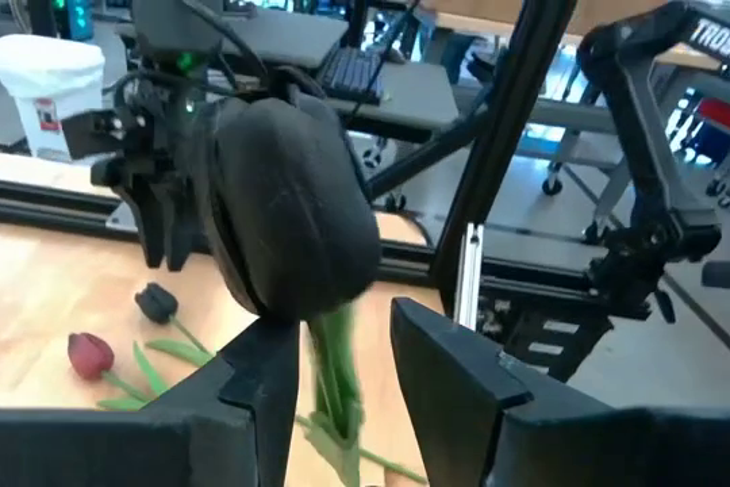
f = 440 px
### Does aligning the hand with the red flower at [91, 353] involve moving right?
No.

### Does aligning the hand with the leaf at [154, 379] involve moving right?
No.

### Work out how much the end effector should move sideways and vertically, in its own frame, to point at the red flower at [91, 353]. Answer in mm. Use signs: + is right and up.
[-205, -171]

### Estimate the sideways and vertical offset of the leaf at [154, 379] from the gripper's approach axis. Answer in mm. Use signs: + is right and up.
[-155, -207]

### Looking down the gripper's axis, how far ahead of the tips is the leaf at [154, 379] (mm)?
255

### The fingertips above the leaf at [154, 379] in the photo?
Yes.

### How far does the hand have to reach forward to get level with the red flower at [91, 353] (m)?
0.244

